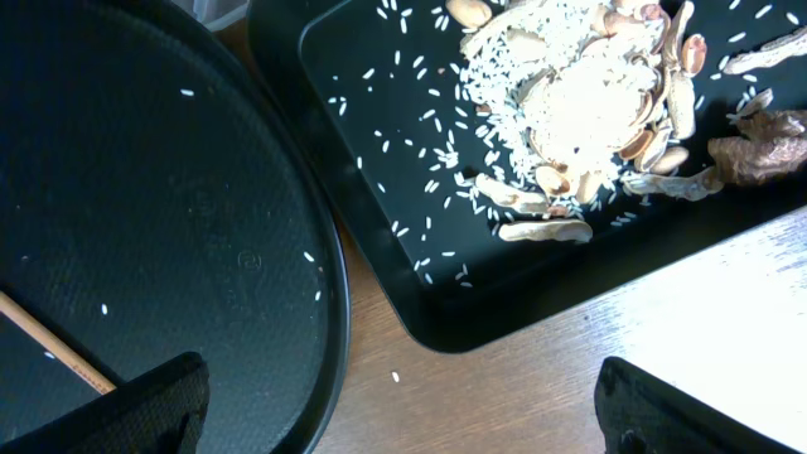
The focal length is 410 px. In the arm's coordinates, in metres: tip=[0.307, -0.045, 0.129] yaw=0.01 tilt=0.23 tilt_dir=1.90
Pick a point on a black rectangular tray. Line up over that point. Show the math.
Black rectangular tray: pixel (320, 39)
Spot straight below the gripper: (419, 239)
Error right in the image ~ -0.051 m
Error up in the image ~ 0.104 m
Image right, in the arm's axes = (cos(yaw), sin(yaw)) = (cos(0.01), sin(0.01)) = (1.000, 0.010)
Image up, in the arm's axes = (-sin(yaw), cos(yaw)) = (-0.010, 1.000)
Move = error right * image right + error up * image up = -0.051 * (1.000, 0.010) + 0.104 * (-0.010, 1.000) = (-0.052, 0.103) m
Goal = tip + move = (0.307, -0.045) + (-0.052, 0.103) = (0.255, 0.058) m
Distance to move = sqrt((-0.052)**2 + 0.103**2) = 0.115 m
Lined up already (within 0.02 m)? 0.115 >= 0.02, so no
